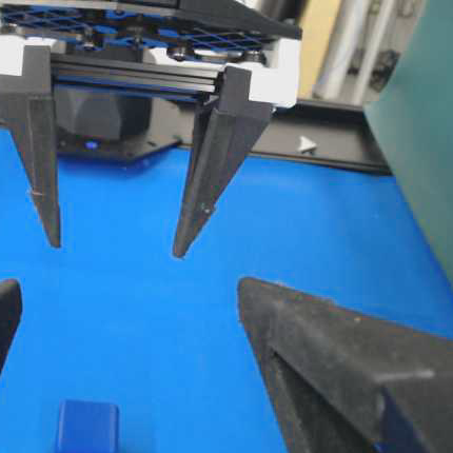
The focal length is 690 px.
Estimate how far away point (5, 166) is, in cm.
71.8
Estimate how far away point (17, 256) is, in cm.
60.5
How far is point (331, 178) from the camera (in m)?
0.804
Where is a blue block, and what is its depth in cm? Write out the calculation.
Position in the image: (85, 440)
Endpoints: (55, 442), (118, 447)
Span in the image = √((118 − 55)² + (447 − 442)²) = 63 px
Actual span ≈ 3.8 cm
Depth = focal length × actual span ÷ span in the image = 690 × 3.8 ÷ 63 = 41.6 cm
